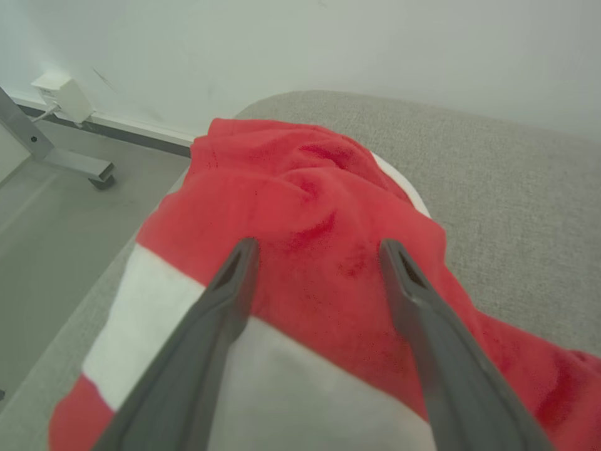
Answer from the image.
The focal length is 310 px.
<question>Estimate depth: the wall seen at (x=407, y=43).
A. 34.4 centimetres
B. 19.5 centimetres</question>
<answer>A</answer>
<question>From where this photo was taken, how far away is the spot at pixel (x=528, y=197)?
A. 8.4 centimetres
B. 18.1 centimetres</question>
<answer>B</answer>
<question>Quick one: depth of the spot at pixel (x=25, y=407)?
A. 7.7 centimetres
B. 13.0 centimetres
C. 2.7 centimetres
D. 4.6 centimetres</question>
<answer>B</answer>
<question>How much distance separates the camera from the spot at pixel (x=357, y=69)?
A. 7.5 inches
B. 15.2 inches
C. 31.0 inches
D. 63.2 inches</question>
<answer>B</answer>
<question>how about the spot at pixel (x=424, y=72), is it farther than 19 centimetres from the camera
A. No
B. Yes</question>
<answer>B</answer>
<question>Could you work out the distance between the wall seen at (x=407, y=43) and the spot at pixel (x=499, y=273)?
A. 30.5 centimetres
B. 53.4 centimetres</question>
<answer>A</answer>
